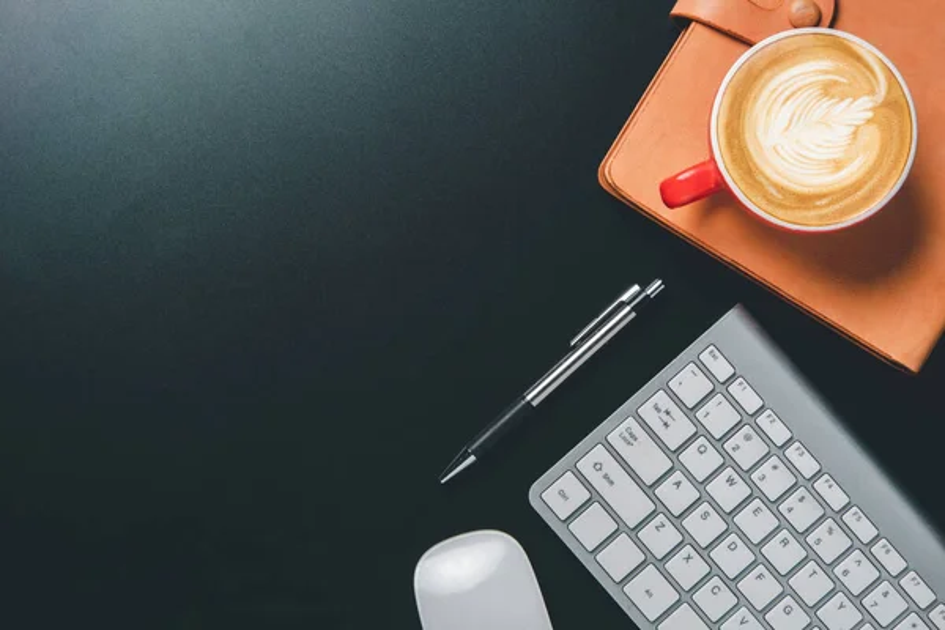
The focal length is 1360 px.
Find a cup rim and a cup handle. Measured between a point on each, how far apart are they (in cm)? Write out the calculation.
Cup rim: at (733, 183), depth ≈ 58.3 cm
Cup handle: at (692, 185), depth ≈ 58.9 cm
Gap in the image plane ≈ 1.7 cm
Depth gap = 58.9 - 58.3 = 0.6 cm
Straight-line distance = √(gap in the image plane² + depth gap²) = √(1.7² + 0.6²) = 1.8 cm
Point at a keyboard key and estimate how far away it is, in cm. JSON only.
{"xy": [616, 485], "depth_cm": 64.2}
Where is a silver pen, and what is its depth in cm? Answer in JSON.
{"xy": [556, 374], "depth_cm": 65.8}
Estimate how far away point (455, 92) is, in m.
0.659
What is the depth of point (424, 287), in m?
0.666
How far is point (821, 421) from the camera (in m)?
0.640
